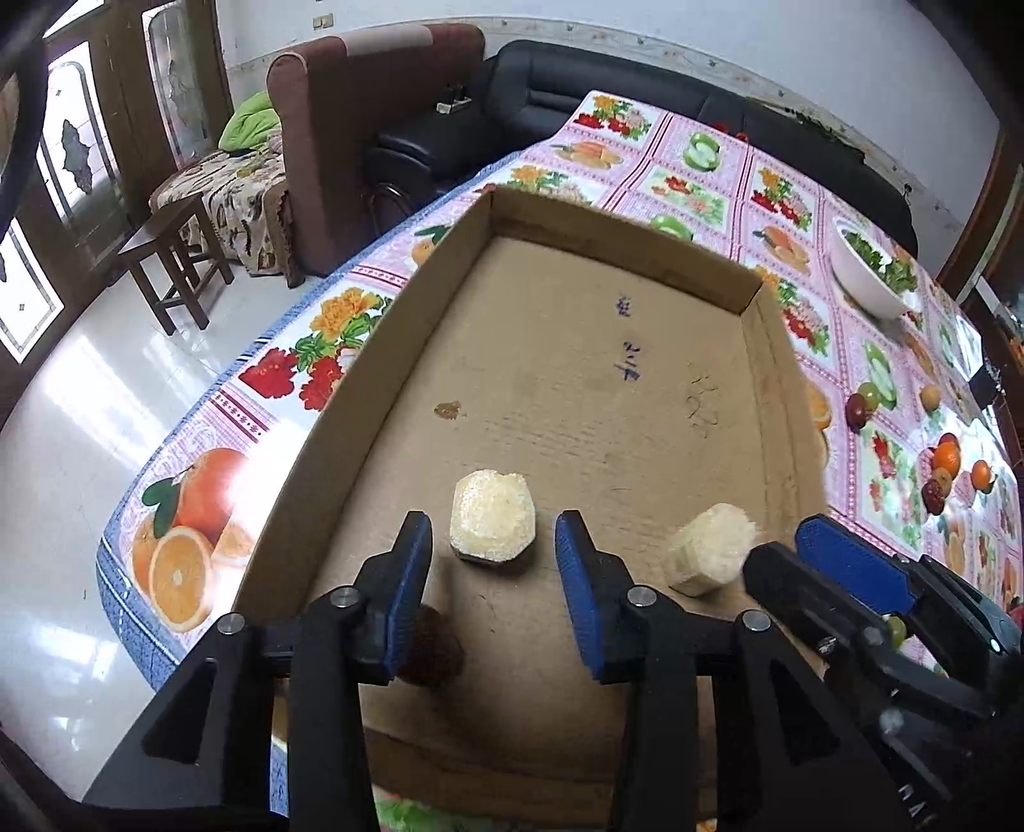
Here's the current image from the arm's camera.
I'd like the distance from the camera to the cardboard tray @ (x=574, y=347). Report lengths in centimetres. 20.3
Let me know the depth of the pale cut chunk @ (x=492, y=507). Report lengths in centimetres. 12.6
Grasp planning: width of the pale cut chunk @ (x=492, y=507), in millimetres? 27
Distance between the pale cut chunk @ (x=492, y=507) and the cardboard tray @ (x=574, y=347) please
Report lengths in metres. 0.110
